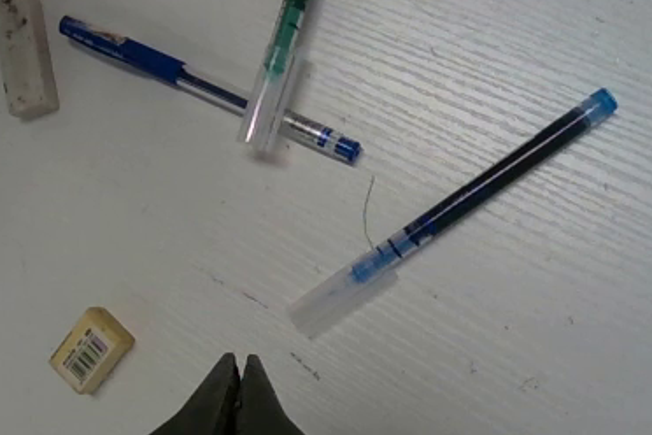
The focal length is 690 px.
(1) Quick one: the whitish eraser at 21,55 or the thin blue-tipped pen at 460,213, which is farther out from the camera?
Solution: the whitish eraser
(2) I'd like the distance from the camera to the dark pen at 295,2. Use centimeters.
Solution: 26.6 cm
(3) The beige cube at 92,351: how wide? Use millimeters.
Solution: 34 mm
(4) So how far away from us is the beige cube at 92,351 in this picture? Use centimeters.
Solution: 29.5 cm
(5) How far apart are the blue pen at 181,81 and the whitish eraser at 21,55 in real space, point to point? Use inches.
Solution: 3.1 in
